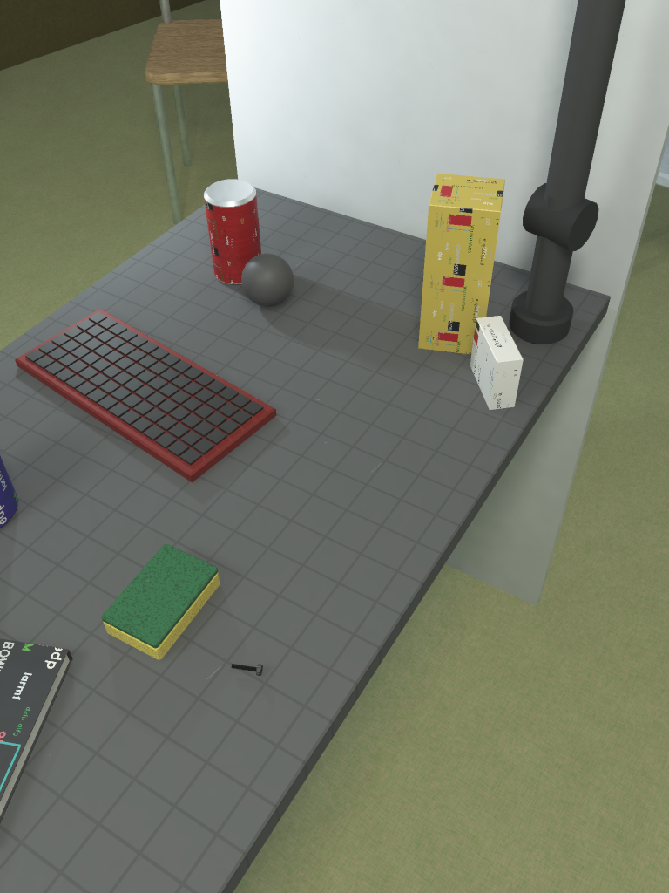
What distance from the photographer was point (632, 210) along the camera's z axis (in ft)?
3.39

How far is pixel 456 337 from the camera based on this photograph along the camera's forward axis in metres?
1.01

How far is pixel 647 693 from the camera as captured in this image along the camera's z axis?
149.0 centimetres

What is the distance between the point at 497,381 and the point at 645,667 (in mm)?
858

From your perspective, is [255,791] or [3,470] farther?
[3,470]

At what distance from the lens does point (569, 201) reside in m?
0.91

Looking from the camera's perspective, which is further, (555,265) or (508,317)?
(508,317)

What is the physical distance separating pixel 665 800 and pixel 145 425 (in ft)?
3.42

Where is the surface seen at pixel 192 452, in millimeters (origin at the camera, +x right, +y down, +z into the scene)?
(-148, 6, 886)

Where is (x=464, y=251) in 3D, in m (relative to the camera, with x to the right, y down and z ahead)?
(0.142, -0.212, 0.922)

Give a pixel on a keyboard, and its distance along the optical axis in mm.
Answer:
(147, 392), 953 mm

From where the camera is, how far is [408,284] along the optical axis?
1.12m

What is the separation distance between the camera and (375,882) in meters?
1.28

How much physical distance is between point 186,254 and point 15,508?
1.594 feet

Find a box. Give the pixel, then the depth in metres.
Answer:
(496, 362), 0.904 metres

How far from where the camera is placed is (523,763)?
1.41 meters

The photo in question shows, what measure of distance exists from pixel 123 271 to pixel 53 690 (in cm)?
63.2

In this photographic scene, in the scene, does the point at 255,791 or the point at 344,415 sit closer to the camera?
the point at 255,791

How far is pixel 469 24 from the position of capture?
39.39 inches
